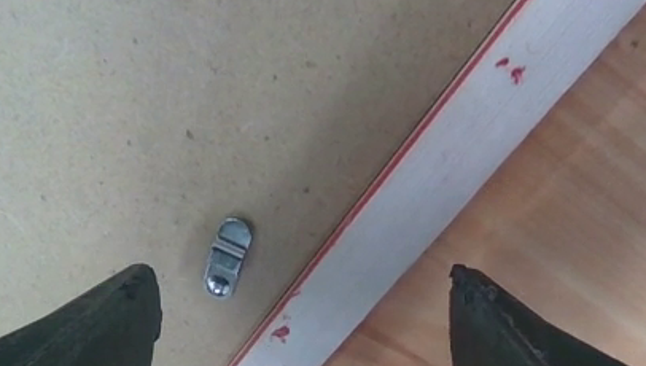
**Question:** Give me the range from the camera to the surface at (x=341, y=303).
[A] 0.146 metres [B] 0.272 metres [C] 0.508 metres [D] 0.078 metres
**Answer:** A

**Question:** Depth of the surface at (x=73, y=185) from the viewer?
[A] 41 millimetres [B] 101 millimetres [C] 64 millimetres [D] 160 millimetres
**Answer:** D

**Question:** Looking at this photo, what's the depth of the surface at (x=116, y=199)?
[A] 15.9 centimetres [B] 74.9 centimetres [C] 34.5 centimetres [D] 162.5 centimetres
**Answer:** A

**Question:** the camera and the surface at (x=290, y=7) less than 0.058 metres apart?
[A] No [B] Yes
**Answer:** A

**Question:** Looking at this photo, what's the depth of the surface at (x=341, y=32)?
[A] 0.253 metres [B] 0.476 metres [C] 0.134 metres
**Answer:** C

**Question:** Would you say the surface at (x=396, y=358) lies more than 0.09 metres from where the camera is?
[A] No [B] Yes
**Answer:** B

